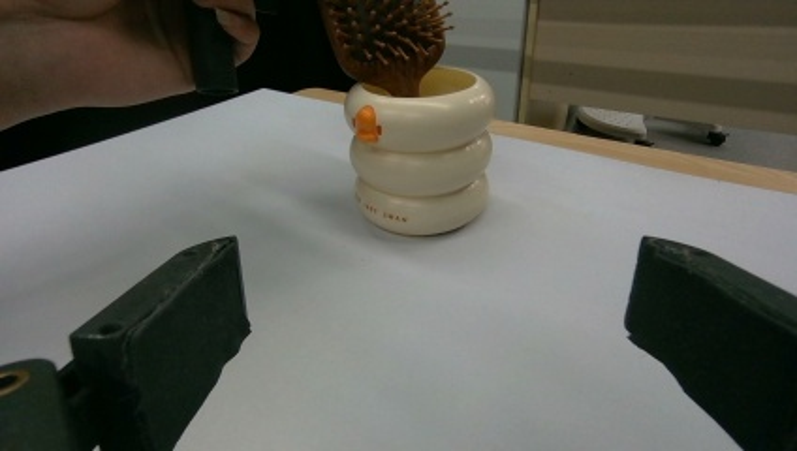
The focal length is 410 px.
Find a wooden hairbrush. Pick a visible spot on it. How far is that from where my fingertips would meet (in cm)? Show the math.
Where the fingertips would meet: at (430, 249), depth ≈ 11.2 cm
Wooden hairbrush: at (386, 32), depth ≈ 26.4 cm
Ahead = object depth - fingertip depth = 26.4 - 11.2 = 15.2 cm
Right of the fingertips ≈ -1.6 cm
Down from the fingertips ≈ -13.1 cm
Total distance = √(ahead² + right² + down²) = √(15.2² + (-1.6)² + (-13.1)²) = 20.1 cm
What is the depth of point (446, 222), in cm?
28.6
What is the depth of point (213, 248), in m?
0.084
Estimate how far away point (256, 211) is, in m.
0.339
